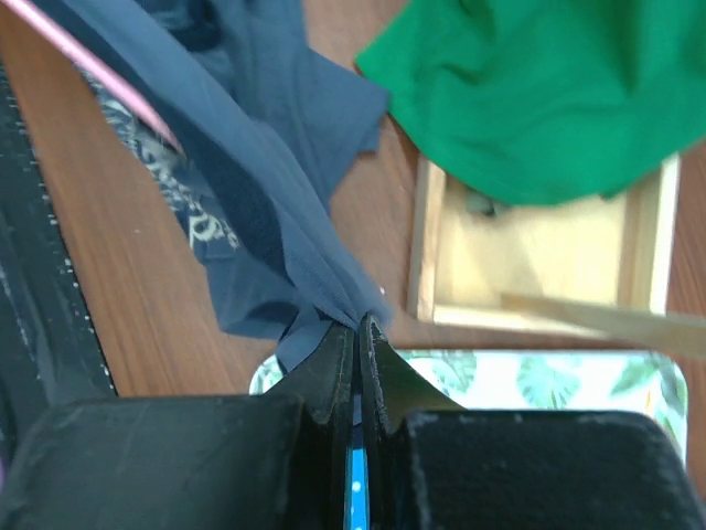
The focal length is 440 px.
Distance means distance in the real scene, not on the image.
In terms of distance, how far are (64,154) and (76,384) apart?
0.23 m

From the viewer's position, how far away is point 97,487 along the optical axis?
3.0cm

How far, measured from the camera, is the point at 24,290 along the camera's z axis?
16.46 inches

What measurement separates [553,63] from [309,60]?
218mm

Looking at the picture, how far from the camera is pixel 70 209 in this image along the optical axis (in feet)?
1.39

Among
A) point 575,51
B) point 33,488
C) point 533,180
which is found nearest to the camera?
point 33,488

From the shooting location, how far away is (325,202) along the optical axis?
43.1 cm

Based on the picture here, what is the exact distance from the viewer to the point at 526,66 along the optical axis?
34.9 cm

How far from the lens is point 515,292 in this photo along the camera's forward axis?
0.44 m

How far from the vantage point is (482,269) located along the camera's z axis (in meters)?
0.44

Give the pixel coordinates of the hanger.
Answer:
(99, 72)

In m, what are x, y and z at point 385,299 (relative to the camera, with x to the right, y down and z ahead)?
(0.024, 0.028, 0.441)

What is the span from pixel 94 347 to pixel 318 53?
14.28 inches

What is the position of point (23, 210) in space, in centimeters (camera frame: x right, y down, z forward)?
(-33.0, -6.0, 41.8)

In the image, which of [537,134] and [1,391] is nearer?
[537,134]

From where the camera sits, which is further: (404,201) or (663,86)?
(404,201)

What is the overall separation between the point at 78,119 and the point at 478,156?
385mm

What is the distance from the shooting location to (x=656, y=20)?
299mm
